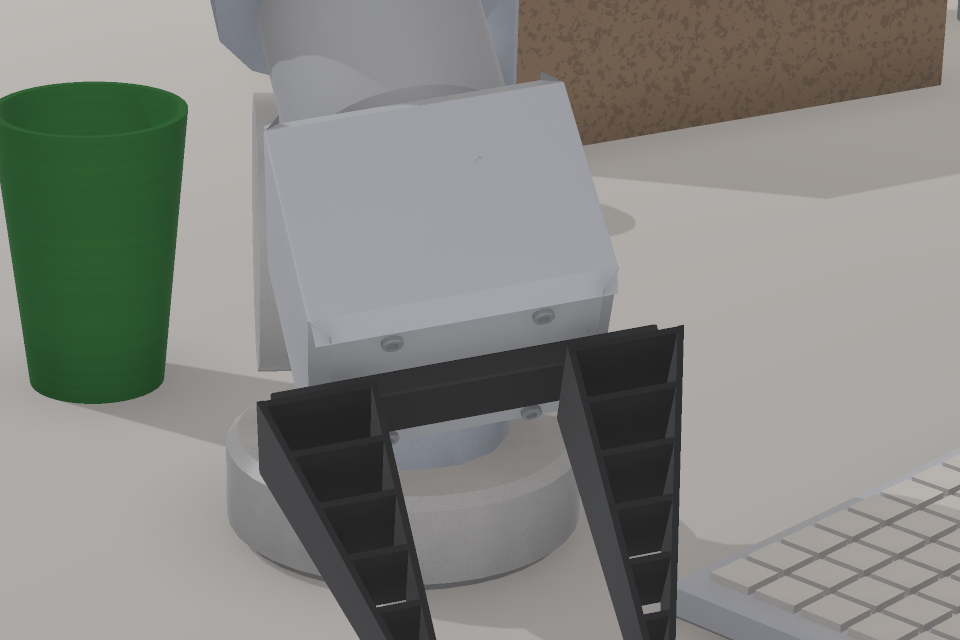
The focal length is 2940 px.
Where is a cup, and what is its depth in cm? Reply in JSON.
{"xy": [93, 232], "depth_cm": 111.9}
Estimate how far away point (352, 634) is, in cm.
97.0
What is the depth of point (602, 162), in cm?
145.8
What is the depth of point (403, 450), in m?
1.01
